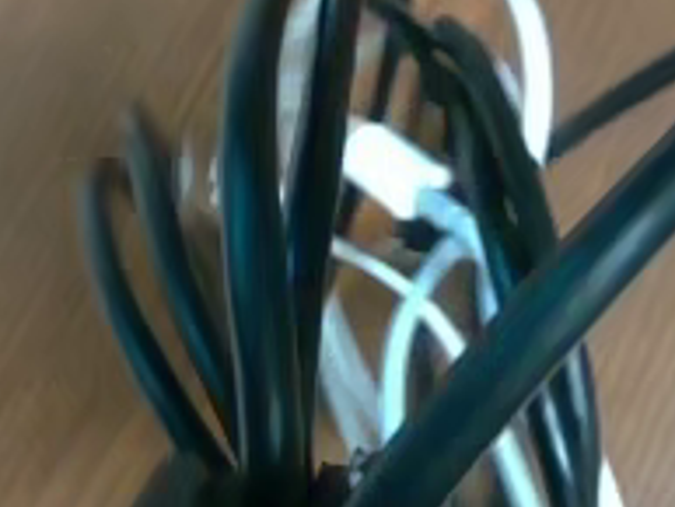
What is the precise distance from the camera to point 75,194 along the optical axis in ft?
1.340

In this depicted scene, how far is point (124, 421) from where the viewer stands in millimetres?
389

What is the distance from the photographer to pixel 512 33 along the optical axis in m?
0.373

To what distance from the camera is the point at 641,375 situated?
0.347 m

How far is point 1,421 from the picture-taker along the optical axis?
1.317 feet

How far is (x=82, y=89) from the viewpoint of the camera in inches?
16.40

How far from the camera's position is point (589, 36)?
1.208 feet

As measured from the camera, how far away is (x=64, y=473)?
392 mm
